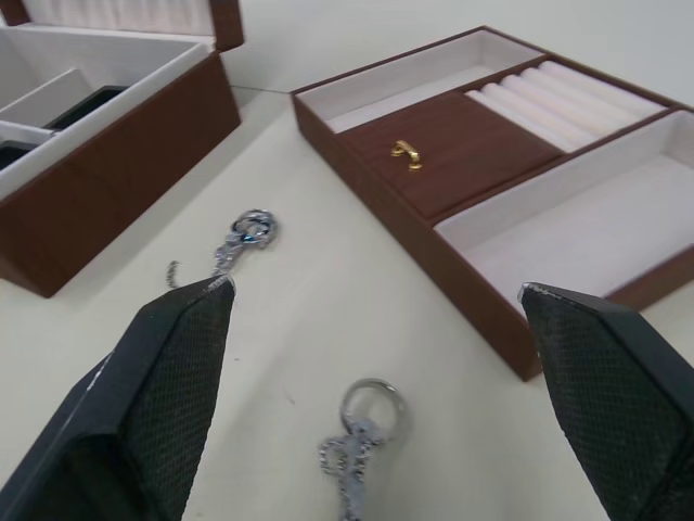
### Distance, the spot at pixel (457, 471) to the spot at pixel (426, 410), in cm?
Approximately 2.1 centimetres.

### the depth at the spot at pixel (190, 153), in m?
Approximately 0.260 metres.

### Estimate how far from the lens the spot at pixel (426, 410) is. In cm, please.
Approximately 14.3 centimetres.

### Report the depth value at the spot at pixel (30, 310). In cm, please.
Approximately 19.7 centimetres.

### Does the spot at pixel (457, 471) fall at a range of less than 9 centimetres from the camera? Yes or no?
No.

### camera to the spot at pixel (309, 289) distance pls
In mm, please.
Approximately 187 millimetres.

